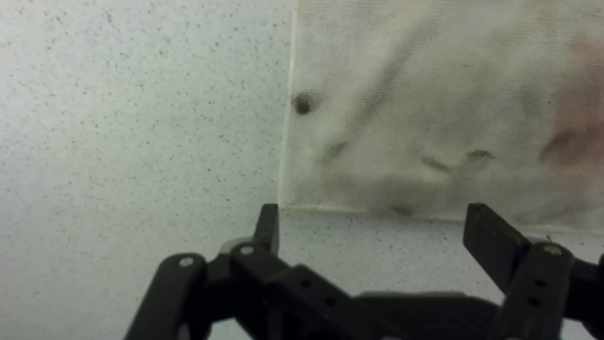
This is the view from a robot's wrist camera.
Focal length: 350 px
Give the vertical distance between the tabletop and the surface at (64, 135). 0.000 m.
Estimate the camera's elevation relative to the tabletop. 0.216 m.
